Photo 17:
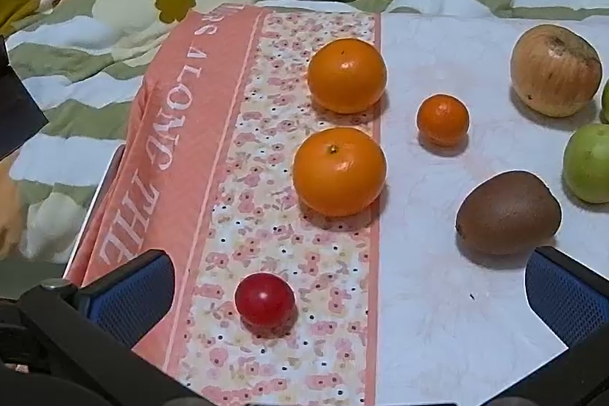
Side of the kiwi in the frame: right.
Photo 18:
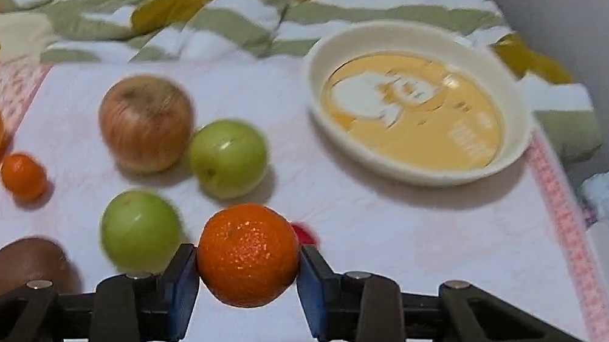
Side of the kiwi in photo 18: left.
